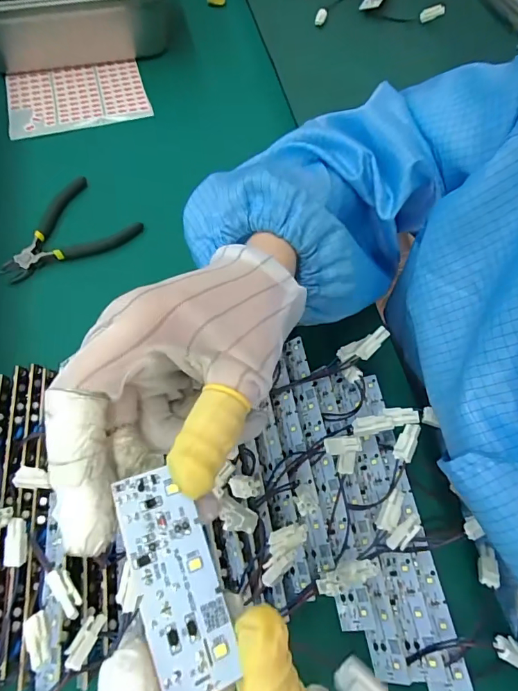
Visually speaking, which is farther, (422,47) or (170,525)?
(422,47)

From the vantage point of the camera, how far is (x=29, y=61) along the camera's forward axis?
0.47 m

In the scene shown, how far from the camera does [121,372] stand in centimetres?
14.5

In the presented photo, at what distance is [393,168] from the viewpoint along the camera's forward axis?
28.4 cm

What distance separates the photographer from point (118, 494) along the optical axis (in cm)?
13.7

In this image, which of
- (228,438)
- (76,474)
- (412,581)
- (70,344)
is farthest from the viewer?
(70,344)

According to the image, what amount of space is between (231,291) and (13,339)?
267 millimetres

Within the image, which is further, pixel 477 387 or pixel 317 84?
pixel 317 84

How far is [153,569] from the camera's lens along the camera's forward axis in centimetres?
13.1

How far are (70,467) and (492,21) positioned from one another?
64.1 centimetres

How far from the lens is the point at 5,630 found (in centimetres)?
25.2

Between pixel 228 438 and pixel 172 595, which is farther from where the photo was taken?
pixel 228 438

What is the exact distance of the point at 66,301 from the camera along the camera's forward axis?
0.38 metres

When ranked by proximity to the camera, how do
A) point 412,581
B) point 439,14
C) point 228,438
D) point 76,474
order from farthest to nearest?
point 439,14 → point 412,581 → point 228,438 → point 76,474

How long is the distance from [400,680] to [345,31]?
64.0cm

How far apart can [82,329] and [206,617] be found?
11.82 inches

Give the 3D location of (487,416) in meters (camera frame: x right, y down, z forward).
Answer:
(0.112, 0.034, 0.213)

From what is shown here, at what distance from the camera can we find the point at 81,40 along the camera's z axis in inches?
18.11

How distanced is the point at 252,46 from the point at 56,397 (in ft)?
2.01

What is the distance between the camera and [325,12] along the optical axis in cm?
51.6

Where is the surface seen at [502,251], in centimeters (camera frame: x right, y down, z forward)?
(13.1, -5.1, 23.0)

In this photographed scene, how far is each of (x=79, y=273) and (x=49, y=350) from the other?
2.99 inches

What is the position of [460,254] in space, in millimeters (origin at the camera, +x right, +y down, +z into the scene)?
(116, -53, 246)
